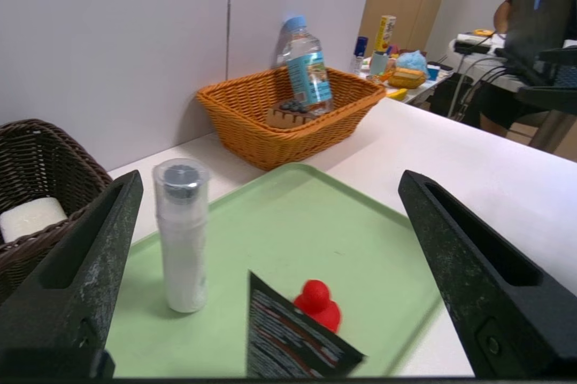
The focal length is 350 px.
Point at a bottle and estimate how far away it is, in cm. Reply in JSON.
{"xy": [303, 55], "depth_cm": 55.6}
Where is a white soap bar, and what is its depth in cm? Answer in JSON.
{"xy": [25, 219], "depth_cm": 35.8}
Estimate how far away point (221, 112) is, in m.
0.501
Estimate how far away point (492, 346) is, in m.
0.075
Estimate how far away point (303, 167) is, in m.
0.511
